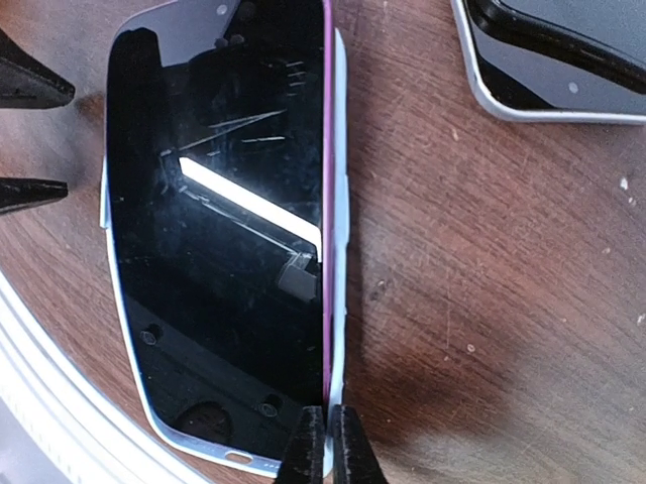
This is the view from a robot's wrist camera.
- Is the spot at pixel (x=575, y=419) further away from the camera than the spot at pixel (x=40, y=141)?
- no
- Is the spot at pixel (x=184, y=362) further away from the camera than the spot at pixel (x=545, y=132)?
- yes
- What depth would a depth sensor at the camera report for the spot at pixel (x=169, y=374) in cm? Round it. Answer in a sentence.
- Judging by eye, the spot at pixel (x=169, y=374) is 10 centimetres from the camera.
- Compute the norm of the vector from the spot at pixel (x=184, y=362) to the spot at pixel (x=494, y=433). In cm, please. Round it. Answer in a sentence.
- distance from the spot at pixel (x=184, y=362) to the spot at pixel (x=494, y=433) is roughly 11 centimetres
- Say the depth of the spot at pixel (x=574, y=407). In cm, please. Round it. Answer in a sentence.
- The z-distance from the camera to the spot at pixel (x=574, y=407) is 8 centimetres.
- What's the camera's distance to the spot at pixel (x=494, y=433) in cm? Round it. Answer in a sentence.
- Looking through the camera, the spot at pixel (x=494, y=433) is about 9 centimetres away.
- How far are the spot at pixel (x=545, y=132) and the spot at pixel (x=40, y=141) from each other in cm? Round it. Answer in a sentence.
- As the crow flies, the spot at pixel (x=545, y=132) to the spot at pixel (x=40, y=141) is 21 centimetres.
- Find the real distance, not the image one, between the spot at pixel (x=169, y=374) and the spot at pixel (x=575, y=419). In cm, please. Round it. Answer in a sentence.
- A straight line from the spot at pixel (x=169, y=374) to the spot at pixel (x=575, y=419) would be 14 centimetres long.
